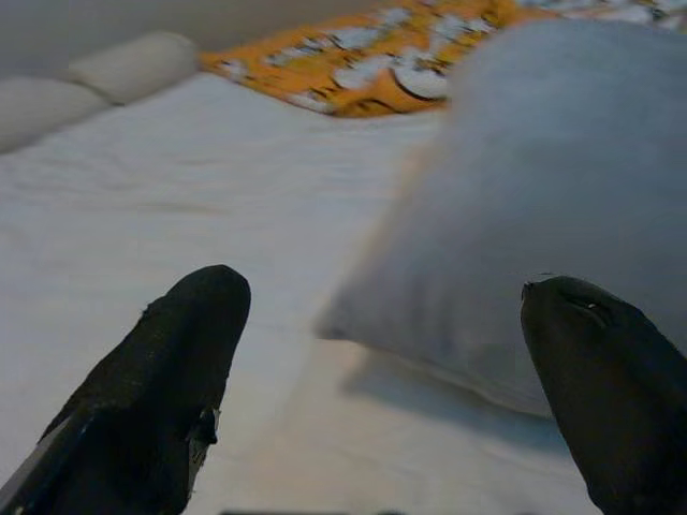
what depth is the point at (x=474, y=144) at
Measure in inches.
about 9.9 inches

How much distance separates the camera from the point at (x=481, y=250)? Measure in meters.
about 0.208 meters

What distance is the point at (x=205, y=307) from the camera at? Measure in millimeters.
about 79 millimeters

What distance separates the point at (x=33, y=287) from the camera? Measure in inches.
about 18.6 inches

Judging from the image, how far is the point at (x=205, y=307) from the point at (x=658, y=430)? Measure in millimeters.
about 73 millimeters

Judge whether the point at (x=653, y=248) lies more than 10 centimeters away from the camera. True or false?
true

